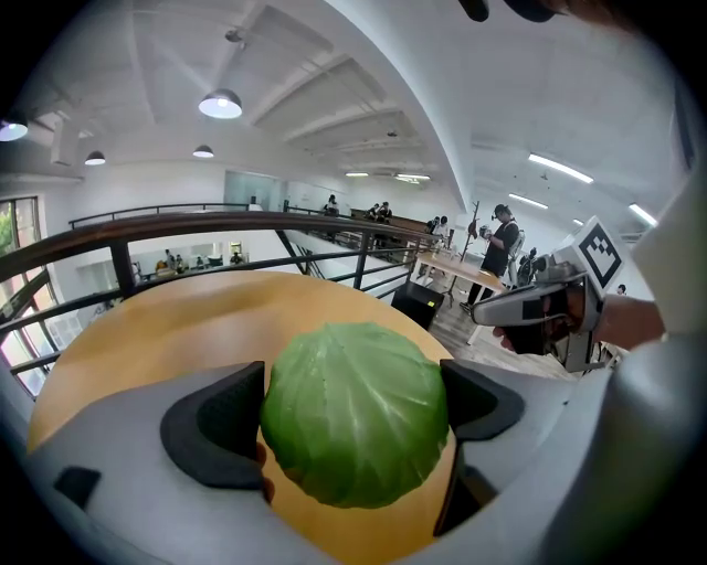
> From this vantage point, how far off is pixel (376, 315)?
Approximately 518 mm.
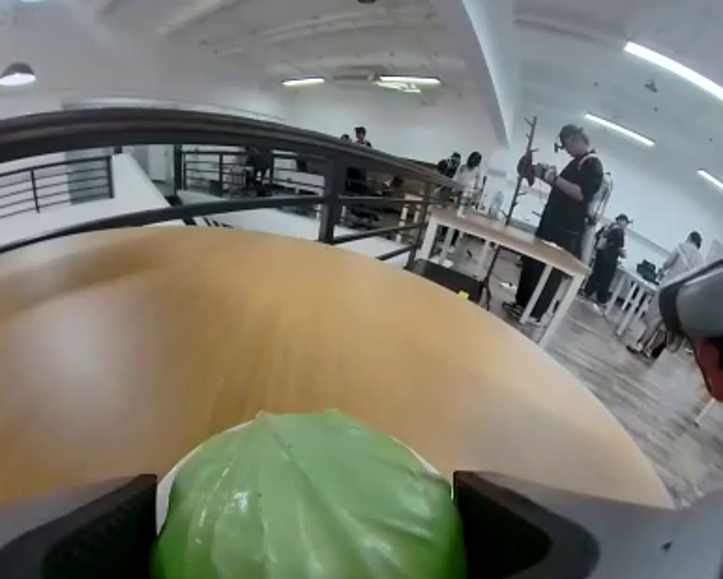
> From this vantage point, how far off is pixel (529, 353)?
Approximately 306 mm.
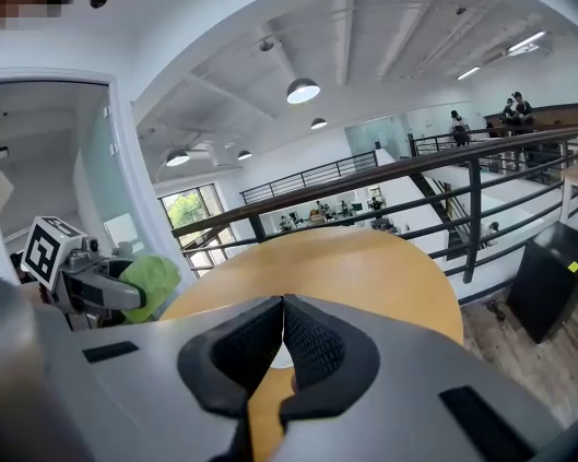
> From this vantage point, how far off is pixel (166, 224)?
Approximately 1124 mm.
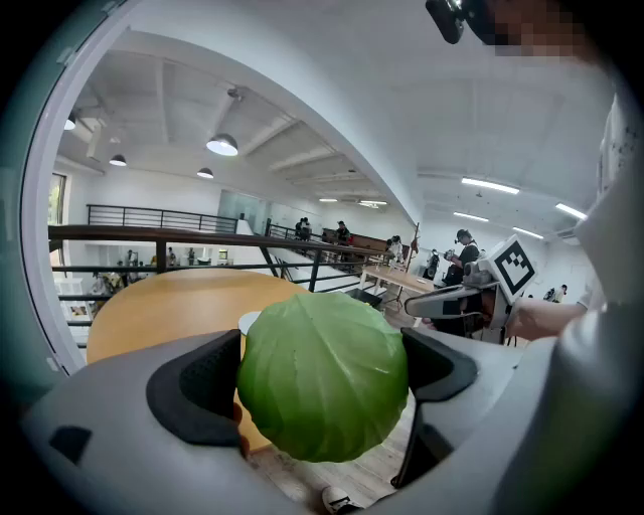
> From this vantage point, how far off is pixel (267, 142)?
Approximately 4195 mm.
